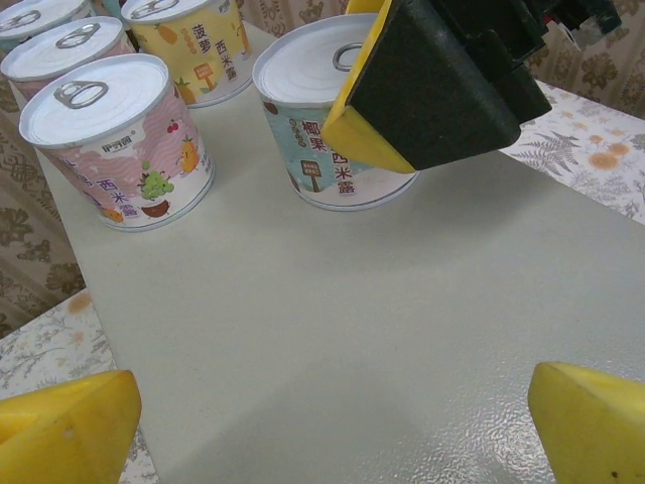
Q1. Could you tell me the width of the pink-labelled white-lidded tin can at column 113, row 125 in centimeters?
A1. approximately 6.6 cm

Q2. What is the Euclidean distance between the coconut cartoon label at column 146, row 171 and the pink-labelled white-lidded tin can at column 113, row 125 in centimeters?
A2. approximately 2.6 cm

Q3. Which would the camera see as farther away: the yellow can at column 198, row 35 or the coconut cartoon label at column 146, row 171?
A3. the yellow can

